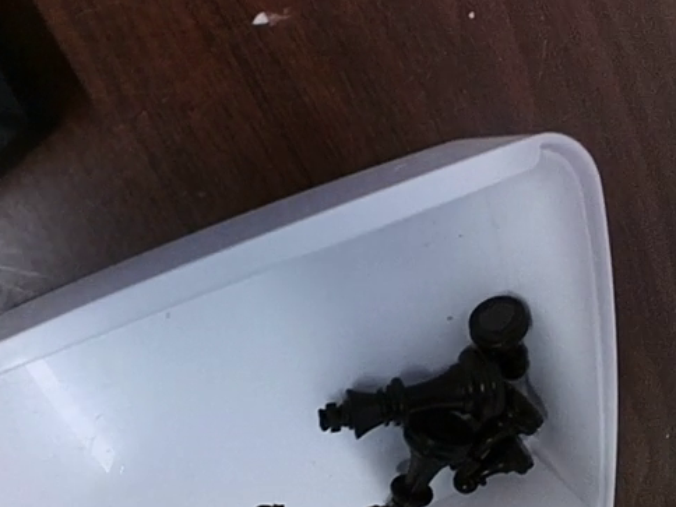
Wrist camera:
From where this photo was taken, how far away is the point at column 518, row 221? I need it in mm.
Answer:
About 111 millimetres.
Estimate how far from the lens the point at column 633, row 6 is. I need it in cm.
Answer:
11.8 centimetres.
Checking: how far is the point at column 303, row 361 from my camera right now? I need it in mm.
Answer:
The camera is 115 millimetres from the point at column 303, row 361.
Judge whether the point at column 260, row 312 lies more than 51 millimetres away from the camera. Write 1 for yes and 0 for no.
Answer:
1
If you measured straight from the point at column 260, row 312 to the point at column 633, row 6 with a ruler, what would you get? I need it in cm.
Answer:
roughly 14.7 centimetres
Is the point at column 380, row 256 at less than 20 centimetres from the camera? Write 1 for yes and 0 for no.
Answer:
1
